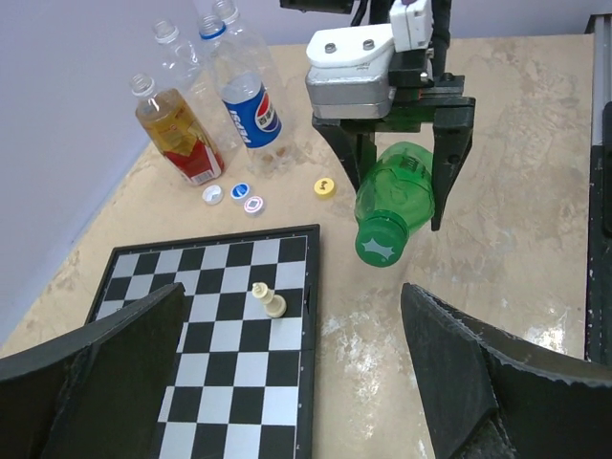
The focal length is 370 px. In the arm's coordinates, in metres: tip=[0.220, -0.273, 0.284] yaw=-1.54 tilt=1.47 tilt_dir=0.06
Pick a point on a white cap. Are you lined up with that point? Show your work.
White cap: pixel (253, 206)
Spot straight below the gripper: (382, 412)
Offset right in the picture ≈ -0.149 m
Offset up in the picture ≈ 0.276 m
Picture right, in the arm's axes = (cos(yaw), sin(yaw)) = (cos(-1.54), sin(-1.54)) = (0.031, -1.000)
Picture up, in the arm's axes = (-sin(yaw), cos(yaw)) = (1.000, 0.031)
Move = offset right × picture right + offset up × picture up = -0.149 × (0.031, -1.000) + 0.276 × (1.000, 0.031) = (0.271, 0.158) m
Goal = tip + move = (0.220, -0.273) + (0.271, 0.158) = (0.491, -0.115) m
Length of the move = √(0.271² + 0.158²) = 0.314 m
Lined up (within 0.02 m)? 0.314 ≥ 0.02, so no
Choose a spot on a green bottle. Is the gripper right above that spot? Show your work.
Green bottle: pixel (394, 206)
Spot straight below the gripper: (382, 412)
Offset right in the picture ≈ 0.045 m
Offset up in the picture ≈ 0.092 m
Picture right, in the arm's axes = (cos(yaw), sin(yaw)) = (cos(-1.54), sin(-1.54)) = (0.031, -1.000)
Picture up, in the arm's axes = (-sin(yaw), cos(yaw)) = (1.000, 0.031)
Move = offset right × picture right + offset up × picture up = 0.045 × (0.031, -1.000) + 0.092 × (1.000, 0.031) = (0.093, -0.042) m
Goal = tip + move = (0.220, -0.273) + (0.093, -0.042) = (0.313, -0.315) m
Length of the move = √(0.093² + (-0.042)²) = 0.102 m
Lined up (within 0.02 m)? 0.102 ≥ 0.02, so no
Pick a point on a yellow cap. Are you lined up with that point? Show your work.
Yellow cap: pixel (323, 186)
Spot straight below the gripper: (382, 412)
Offset right in the picture ≈ -0.045 m
Offset up in the picture ≈ 0.286 m
Picture right, in the arm's axes = (cos(yaw), sin(yaw)) = (cos(-1.54), sin(-1.54)) = (0.031, -1.000)
Picture up, in the arm's axes = (-sin(yaw), cos(yaw)) = (1.000, 0.031)
Move = offset right × picture right + offset up × picture up = -0.045 × (0.031, -1.000) + 0.286 × (1.000, 0.031) = (0.285, 0.054) m
Goal = tip + move = (0.220, -0.273) + (0.285, 0.054) = (0.505, -0.219) m
Length of the move = √(0.285² + 0.054²) = 0.290 m
Lined up (within 0.02 m)? 0.290 ≥ 0.02, so no
